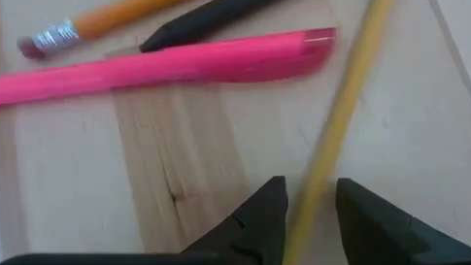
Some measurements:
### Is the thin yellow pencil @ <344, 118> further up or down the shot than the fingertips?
Up

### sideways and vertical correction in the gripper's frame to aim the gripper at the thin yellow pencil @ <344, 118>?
Right by 1.2 centimetres, up by 2.2 centimetres

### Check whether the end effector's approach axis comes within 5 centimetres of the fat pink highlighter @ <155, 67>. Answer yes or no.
No

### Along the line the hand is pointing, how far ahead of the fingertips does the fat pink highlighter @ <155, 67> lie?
Approximately 0.9 centimetres

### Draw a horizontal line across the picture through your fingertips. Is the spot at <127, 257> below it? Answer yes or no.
Yes

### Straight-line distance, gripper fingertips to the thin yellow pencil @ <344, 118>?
Approximately 2.7 centimetres

